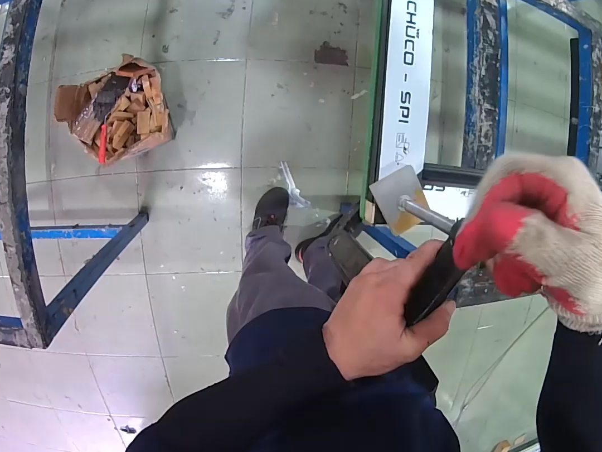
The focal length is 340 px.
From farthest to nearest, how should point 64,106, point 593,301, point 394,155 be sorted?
point 64,106
point 394,155
point 593,301

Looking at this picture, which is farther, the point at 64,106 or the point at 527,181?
the point at 64,106

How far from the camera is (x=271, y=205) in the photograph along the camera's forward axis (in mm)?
1274

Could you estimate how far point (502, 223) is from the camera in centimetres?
12.4

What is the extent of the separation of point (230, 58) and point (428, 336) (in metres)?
1.181

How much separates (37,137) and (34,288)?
986 millimetres

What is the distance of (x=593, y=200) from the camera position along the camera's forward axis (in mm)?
130

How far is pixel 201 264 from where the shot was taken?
1307 millimetres

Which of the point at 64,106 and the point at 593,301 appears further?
the point at 64,106

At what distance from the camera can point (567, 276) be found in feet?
0.415

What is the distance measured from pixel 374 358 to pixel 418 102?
32.1 cm

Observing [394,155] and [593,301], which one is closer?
[593,301]

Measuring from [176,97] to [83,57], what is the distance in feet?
1.491

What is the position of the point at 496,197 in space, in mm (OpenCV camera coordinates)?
(94, -16, 147)

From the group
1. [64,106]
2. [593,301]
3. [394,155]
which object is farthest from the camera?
[64,106]

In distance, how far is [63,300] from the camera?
22.11 inches

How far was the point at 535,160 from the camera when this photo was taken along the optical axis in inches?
5.52

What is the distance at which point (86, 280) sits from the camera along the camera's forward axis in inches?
26.34

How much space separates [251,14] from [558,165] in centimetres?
126.6

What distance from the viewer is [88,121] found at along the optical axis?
89.2 centimetres

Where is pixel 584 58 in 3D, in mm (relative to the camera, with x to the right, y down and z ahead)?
(613, -400, 503)

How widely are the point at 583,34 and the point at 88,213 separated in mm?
1642

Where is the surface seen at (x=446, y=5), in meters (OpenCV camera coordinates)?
(0.594, -0.985, 1.175)
